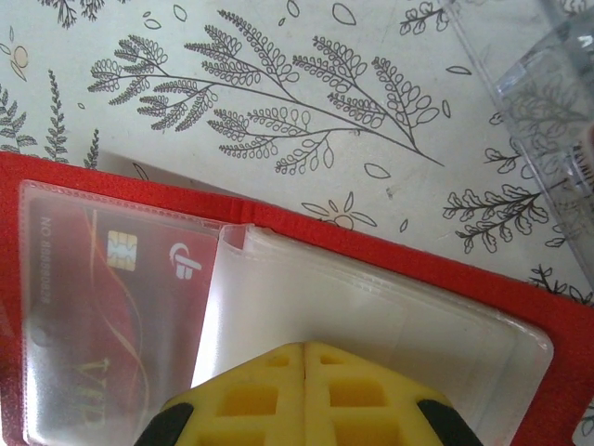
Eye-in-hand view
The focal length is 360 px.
point <103, 285> camera distance	10.6 centimeters.
point-to-point distance point <201, 125>–point <163, 294>	5.0 centimeters.
more distant of point <109, 227> / point <529, 341>	Point <109, 227>.
range to point <55, 351>	11.6 centimeters.
point <163, 294> distance from lens	10.4 centimeters.
range to point <201, 125>	10.4 centimeters.
